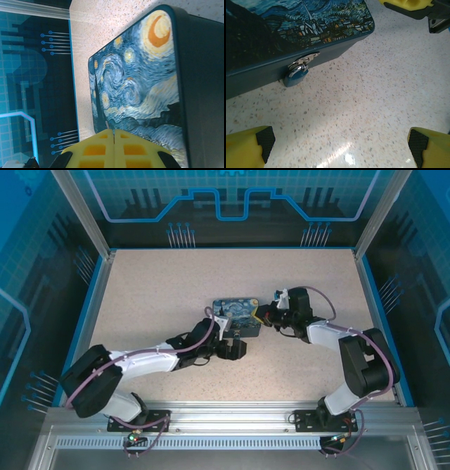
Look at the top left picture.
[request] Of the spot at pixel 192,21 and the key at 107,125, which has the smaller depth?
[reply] The spot at pixel 192,21
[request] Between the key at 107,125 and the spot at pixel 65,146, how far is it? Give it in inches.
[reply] ~26.4 in
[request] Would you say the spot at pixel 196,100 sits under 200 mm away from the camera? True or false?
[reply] True
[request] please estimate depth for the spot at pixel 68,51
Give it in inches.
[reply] ~29.7 in
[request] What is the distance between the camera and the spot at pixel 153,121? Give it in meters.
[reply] ~0.103 m
